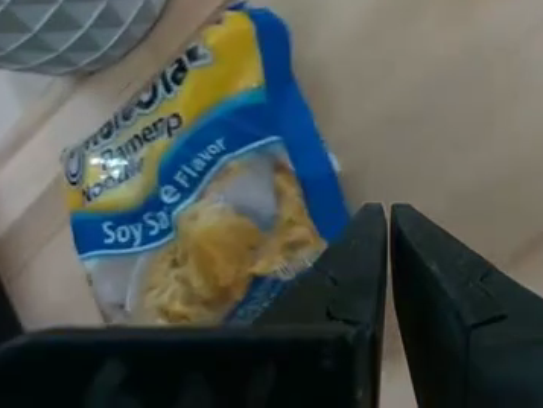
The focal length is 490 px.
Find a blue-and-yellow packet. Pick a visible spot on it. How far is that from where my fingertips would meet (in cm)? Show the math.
Where the fingertips would meet: pixel (387, 224), depth ≈ 11.0 cm
Blue-and-yellow packet: pixel (207, 207), depth ≈ 17.8 cm
Forward = object depth - fingertip depth = 17.8 - 11.0 = 6.8 cm
Right of the fingertips ≈ -5.9 cm
Down from the fingertips ≈ 0.6 cm
Straight-line distance = √(forward² + right² + down²) = √(6.8² + (-5.9)² + 0.6²) = 9.0 cm
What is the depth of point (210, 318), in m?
0.177
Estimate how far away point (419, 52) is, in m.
0.196
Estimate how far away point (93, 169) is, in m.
0.200
